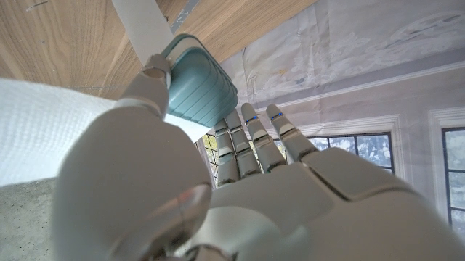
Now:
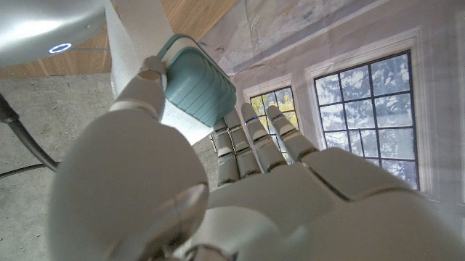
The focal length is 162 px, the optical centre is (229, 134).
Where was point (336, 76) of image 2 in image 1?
[325, 140]
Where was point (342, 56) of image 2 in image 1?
[331, 123]
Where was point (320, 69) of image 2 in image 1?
[310, 130]
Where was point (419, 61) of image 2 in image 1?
[398, 144]
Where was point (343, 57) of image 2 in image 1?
[332, 125]
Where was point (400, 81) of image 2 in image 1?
[383, 157]
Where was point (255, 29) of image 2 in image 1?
[251, 81]
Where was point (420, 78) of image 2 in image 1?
[399, 158]
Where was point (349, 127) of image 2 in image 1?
hidden
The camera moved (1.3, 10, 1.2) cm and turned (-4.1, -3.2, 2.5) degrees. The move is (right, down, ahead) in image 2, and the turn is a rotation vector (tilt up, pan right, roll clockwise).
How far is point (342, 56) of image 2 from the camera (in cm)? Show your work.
Same point in image 1: (331, 123)
Lens distortion: small, but non-square pixels can throw off triangulation
Depth ≈ 36.6 cm
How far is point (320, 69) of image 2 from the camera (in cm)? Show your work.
Same point in image 1: (310, 130)
Lens distortion: small, but non-square pixels can throw off triangulation
Depth ≈ 40.6 cm
